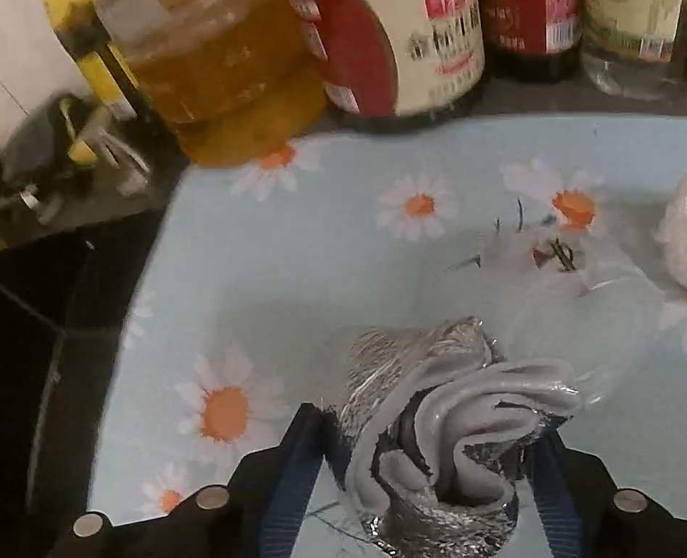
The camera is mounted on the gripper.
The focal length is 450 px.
Report the depth difference of the spot at (298, 330) with respect to the spot at (342, 409). Roughly is fine. -> ~4 inches
Report the depth difference of the spot at (369, 203) with respect to the spot at (497, 512). Roughly is fine. -> ~6 inches
Verify: the spot at (230, 422) has smaller depth from the camera than the spot at (124, 349). Yes or no? -> yes
Looking at this photo, what's the depth of the spot at (127, 351)? Roughly is fine. -> ~9 inches
Find the distance between the spot at (342, 409) and the spot at (127, 351). Roughly is fine. -> ~7 inches
How far is the spot at (497, 512) to the spot at (298, 330)? Roughly is fine. -> ~5 inches
